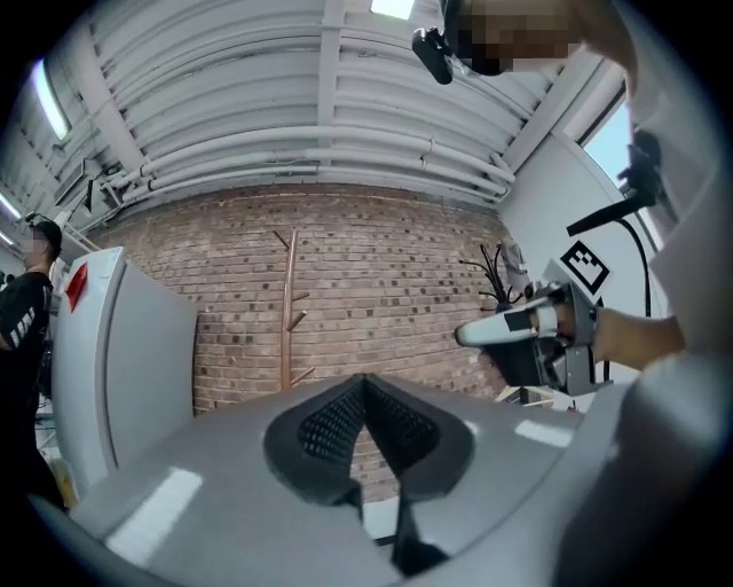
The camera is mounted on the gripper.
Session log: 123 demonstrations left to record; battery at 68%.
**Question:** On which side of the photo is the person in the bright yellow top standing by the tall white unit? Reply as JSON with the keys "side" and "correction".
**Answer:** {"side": "left", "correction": "The person by the tall white unit is wearing a black top, not a bright yellow one."}

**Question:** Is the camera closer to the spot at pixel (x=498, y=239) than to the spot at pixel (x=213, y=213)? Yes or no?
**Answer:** No.

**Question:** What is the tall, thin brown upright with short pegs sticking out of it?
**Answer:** A coat stand

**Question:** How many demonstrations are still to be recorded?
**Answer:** There are 123 demonstrations left to record.

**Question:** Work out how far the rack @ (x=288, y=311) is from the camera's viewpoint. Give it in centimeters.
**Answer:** In this image, the depth of the rack @ (x=288, y=311) is roughly 55 cm.

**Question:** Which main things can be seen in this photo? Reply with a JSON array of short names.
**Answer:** ["brick wall", "coat stand", "white fridge-like unit", "people", "black gripper jaws", "ceiling pipes", "ceiling lights", "black-and-white square marker", "window"]

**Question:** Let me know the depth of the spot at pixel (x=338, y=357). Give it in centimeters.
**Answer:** The estimated depth of the spot at pixel (x=338, y=357) from the camera is 83 cm.

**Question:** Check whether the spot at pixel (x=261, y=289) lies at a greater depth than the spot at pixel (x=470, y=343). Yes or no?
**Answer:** Yes.

